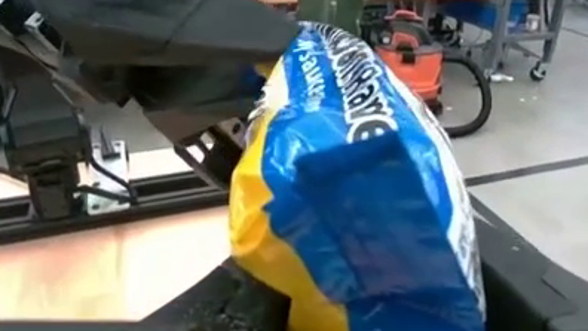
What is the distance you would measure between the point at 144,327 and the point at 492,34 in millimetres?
3803

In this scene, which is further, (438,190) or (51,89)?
(51,89)

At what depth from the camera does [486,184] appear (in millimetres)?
2311

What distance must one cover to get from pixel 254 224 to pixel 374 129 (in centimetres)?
2.1

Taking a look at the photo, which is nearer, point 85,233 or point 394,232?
point 394,232

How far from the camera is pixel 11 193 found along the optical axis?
0.635m

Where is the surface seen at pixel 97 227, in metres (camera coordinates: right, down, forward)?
(-0.239, 0.075, 0.599)

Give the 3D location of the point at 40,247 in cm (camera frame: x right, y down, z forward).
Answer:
(-29.0, 9.3, 56.8)

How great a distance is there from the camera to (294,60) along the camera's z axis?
9.1 cm

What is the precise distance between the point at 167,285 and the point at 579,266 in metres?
1.793

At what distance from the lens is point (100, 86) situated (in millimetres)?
196

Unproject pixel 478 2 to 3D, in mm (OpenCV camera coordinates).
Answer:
(1340, -1183, 3361)

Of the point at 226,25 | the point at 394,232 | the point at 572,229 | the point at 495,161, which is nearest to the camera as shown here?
the point at 394,232

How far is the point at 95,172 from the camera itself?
25.75 inches

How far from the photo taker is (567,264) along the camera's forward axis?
1.800 metres

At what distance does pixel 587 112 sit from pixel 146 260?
132.95 inches

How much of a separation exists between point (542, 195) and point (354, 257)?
247.4 centimetres

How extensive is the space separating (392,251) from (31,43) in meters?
0.190

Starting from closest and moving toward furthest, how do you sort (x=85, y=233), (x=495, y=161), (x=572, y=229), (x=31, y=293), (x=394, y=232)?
(x=394, y=232) → (x=31, y=293) → (x=85, y=233) → (x=572, y=229) → (x=495, y=161)

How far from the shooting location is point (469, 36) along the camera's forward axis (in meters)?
3.786

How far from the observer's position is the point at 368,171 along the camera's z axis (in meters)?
0.062

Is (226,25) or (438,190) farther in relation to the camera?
(226,25)

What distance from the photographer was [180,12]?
0.496ft
